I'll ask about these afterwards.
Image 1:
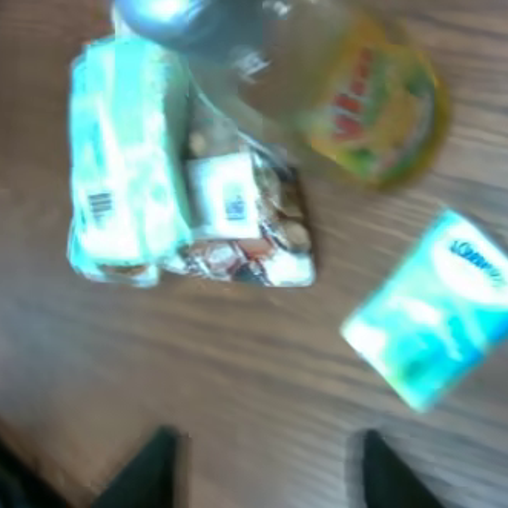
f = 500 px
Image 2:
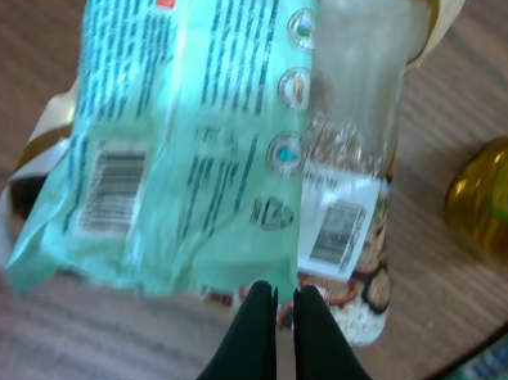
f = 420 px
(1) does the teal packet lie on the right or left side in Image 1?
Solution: right
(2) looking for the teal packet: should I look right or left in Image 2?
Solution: left
